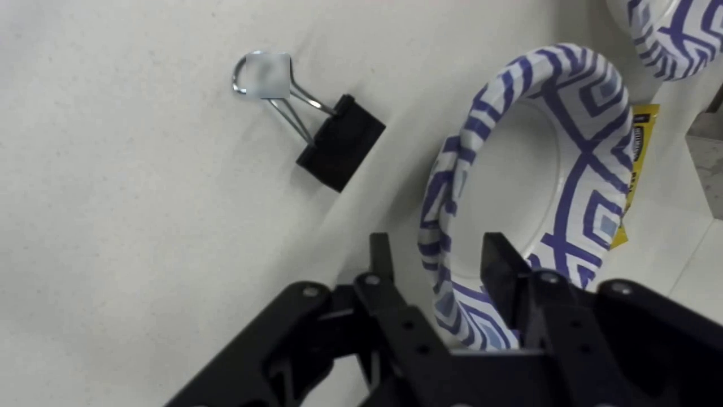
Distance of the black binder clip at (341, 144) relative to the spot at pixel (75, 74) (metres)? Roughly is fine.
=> A string stretched from the spot at pixel (75, 74) to the black binder clip at (341, 144) would measure 0.09 m.
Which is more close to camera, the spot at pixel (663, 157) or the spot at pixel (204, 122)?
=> In the comparison between the spot at pixel (663, 157) and the spot at pixel (204, 122), the closer to the camera is the spot at pixel (204, 122).
